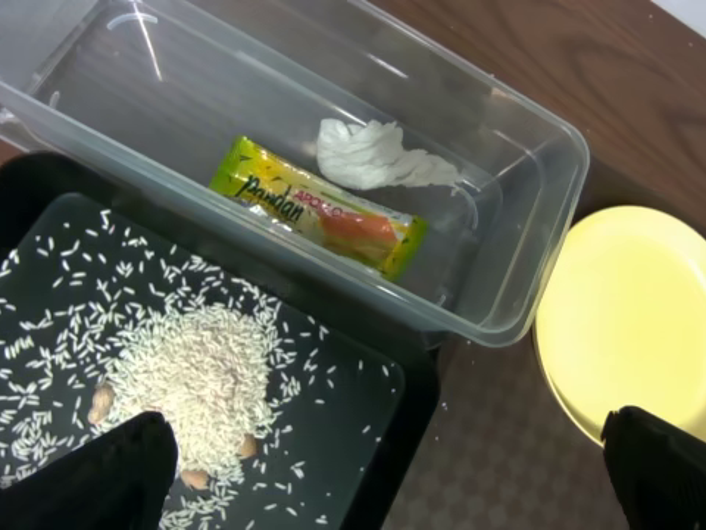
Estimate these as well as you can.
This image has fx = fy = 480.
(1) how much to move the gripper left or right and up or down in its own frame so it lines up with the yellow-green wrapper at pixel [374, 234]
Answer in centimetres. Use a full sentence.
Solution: The alignment correction needed for the yellow-green wrapper at pixel [374, 234] in the end effector's frame is 0.8 centimetres left and 4.6 centimetres down.
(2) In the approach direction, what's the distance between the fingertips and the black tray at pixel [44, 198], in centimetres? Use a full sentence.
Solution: The remaining forward travel before the fingers are even with the black tray at pixel [44, 198] is 19.9 centimetres.
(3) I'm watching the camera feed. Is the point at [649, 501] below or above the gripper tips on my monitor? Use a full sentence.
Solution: In the photo, the point at [649, 501] is below the gripper tips.
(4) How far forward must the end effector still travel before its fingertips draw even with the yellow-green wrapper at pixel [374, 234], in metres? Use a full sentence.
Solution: Depth-wise, along the approach, the yellow-green wrapper at pixel [374, 234] lies in front of the fingers by 0.216 metres.
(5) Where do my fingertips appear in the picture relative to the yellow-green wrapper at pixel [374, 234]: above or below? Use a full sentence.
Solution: The fingertips appear below the yellow-green wrapper at pixel [374, 234] in the picture.
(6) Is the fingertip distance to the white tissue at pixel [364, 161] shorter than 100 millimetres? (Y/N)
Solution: N
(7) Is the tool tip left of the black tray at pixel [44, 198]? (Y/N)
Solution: N
